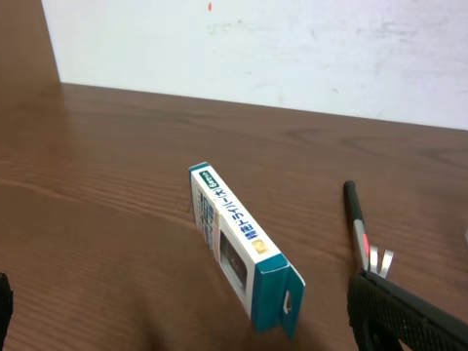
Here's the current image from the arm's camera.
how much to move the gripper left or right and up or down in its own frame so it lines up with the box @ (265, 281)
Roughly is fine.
It's 5 centimetres to the right and 8 centimetres down.

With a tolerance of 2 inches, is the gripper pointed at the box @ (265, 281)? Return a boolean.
false

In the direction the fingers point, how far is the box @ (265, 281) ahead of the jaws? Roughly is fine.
It's 9 centimetres.

